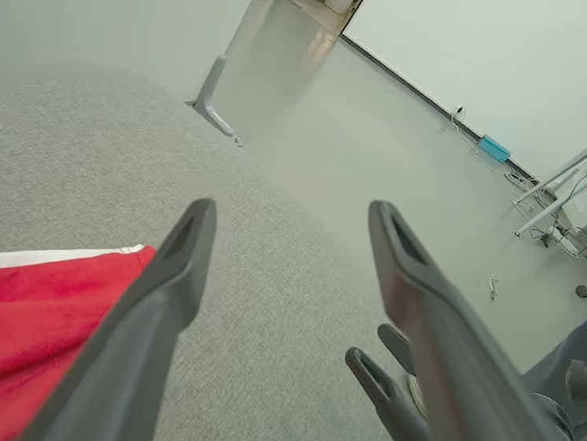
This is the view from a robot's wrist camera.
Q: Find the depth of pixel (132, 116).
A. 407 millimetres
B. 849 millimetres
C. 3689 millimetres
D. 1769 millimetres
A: A.
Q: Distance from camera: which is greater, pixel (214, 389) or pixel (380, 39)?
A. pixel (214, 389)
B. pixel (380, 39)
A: B.
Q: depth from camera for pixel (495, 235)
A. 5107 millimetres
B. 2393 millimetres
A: B.
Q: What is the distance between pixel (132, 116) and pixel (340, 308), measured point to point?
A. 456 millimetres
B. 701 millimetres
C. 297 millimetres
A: C.
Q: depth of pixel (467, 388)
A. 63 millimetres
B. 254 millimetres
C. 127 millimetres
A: A.
